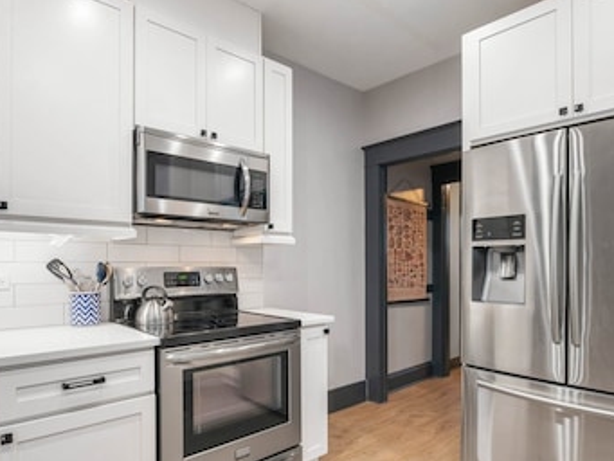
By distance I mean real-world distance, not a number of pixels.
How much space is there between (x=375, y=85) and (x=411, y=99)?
1.34 feet

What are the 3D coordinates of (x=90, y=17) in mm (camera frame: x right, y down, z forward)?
(-995, -958, 1891)

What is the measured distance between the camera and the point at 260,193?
8.01 ft

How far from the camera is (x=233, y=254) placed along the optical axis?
279 centimetres

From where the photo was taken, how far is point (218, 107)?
2.35 m

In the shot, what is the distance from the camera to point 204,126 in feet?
7.48

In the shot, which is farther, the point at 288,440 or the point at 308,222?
the point at 308,222

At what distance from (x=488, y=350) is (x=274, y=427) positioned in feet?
3.86

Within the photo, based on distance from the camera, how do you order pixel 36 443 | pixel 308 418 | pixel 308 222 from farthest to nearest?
pixel 308 222
pixel 308 418
pixel 36 443

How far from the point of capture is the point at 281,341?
6.99ft

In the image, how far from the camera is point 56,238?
6.31 ft

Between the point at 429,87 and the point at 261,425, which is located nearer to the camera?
the point at 261,425

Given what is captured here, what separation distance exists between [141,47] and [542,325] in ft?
7.67

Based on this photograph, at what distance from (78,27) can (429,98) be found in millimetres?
2565

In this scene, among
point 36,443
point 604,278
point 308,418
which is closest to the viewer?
point 36,443

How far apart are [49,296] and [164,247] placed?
2.20 ft

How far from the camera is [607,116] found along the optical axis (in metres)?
1.94

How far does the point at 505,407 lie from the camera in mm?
2073

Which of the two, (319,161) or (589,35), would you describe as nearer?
(589,35)

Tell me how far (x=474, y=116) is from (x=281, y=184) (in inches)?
45.4

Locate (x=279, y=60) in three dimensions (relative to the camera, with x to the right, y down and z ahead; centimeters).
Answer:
(-24, -129, 330)

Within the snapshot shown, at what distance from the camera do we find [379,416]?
132 inches

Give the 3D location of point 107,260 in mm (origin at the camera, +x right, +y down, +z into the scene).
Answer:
(-1107, 172, 2177)
